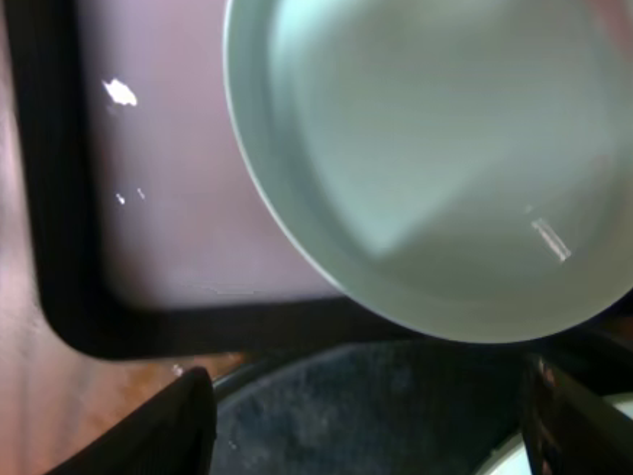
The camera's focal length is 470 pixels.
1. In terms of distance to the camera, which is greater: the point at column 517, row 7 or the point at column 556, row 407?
the point at column 517, row 7
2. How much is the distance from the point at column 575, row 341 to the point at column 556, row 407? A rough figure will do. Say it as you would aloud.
sixteen centimetres
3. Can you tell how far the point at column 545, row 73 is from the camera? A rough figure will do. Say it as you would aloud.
twenty centimetres
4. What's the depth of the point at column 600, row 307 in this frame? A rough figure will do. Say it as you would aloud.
seventeen centimetres
